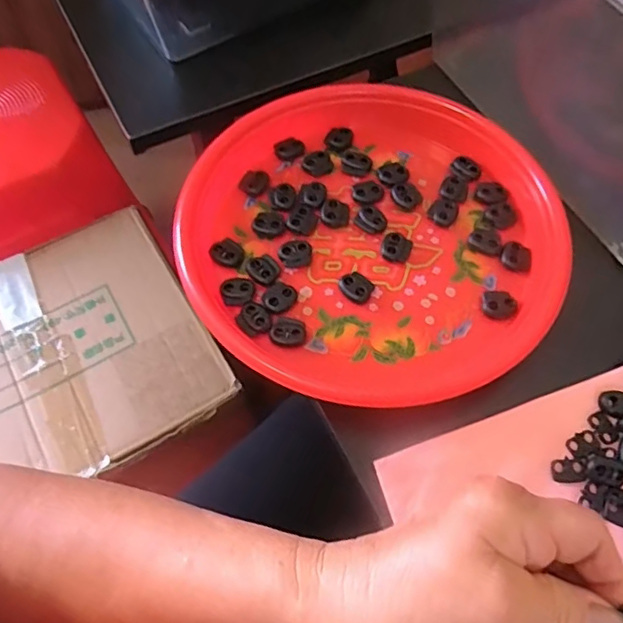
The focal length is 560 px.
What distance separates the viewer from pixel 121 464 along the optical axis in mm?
563

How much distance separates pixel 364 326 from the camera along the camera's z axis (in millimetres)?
342

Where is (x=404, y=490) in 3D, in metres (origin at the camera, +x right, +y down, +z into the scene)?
(0.049, 0.093, 0.293)

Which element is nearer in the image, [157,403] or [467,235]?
[467,235]

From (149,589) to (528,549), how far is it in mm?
162

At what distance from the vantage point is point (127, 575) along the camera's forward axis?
0.25 meters

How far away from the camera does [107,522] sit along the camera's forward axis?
0.27m

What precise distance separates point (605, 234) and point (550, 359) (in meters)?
0.09

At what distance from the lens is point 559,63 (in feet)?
1.41

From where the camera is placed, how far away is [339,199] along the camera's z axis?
0.38 m

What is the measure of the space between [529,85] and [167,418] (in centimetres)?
44.8

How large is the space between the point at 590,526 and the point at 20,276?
634 mm

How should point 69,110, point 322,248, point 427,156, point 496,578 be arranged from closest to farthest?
point 496,578 → point 322,248 → point 427,156 → point 69,110

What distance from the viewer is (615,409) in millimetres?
317

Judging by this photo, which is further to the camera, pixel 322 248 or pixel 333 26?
pixel 333 26

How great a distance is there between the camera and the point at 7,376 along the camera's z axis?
1.986ft

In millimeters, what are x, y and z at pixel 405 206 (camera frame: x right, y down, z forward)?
(64, -72, 382)

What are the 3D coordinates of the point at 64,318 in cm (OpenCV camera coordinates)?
(-28.1, 0.8, 63.8)

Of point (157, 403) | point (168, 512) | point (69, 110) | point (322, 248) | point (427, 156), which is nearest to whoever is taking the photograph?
point (168, 512)

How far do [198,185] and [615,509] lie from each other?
0.30 m

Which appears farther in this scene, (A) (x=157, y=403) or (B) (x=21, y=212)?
(B) (x=21, y=212)

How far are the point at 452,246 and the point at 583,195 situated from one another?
0.334 ft

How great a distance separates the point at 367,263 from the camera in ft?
1.19
